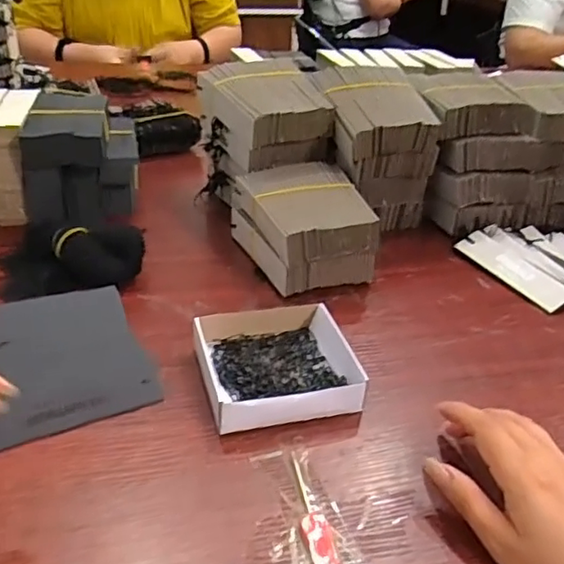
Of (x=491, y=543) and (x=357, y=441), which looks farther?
(x=357, y=441)

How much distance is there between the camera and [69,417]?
0.388 meters

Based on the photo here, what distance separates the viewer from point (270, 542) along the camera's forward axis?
324 millimetres

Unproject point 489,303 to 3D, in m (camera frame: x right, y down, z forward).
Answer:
(0.195, 0.020, 0.555)

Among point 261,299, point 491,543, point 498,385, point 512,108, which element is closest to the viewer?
point 491,543

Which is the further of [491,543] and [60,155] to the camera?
[60,155]

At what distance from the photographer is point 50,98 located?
0.655 m

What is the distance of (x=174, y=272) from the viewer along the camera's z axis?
1.856ft

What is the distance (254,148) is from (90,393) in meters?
0.294

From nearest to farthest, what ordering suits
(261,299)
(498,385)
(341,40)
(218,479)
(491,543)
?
(491,543)
(218,479)
(498,385)
(261,299)
(341,40)

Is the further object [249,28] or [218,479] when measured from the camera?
[249,28]

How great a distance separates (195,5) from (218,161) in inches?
40.17

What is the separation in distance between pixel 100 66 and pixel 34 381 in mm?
1141

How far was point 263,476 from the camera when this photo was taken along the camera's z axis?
361mm

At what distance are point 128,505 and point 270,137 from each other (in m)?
0.369

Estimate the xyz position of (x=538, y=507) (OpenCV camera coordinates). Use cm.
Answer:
(13.0, 11.5, 30.0)

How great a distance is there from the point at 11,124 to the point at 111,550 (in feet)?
1.404

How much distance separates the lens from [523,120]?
61.7cm

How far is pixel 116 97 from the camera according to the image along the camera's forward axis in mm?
1064

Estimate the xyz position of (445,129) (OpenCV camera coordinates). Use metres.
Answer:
(0.167, -0.155, 0.602)

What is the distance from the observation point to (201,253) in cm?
60.7

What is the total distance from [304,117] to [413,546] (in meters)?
0.405

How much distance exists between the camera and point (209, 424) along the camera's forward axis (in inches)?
15.47
